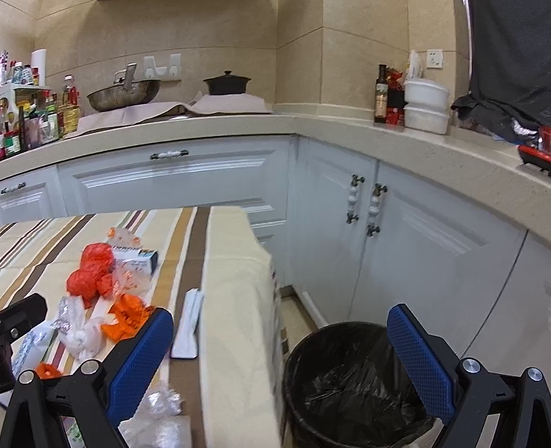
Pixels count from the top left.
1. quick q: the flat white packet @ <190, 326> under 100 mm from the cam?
No.
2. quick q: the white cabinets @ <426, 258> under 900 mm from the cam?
Yes.
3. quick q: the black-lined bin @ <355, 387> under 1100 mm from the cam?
Yes.
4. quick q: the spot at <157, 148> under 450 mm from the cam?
No.
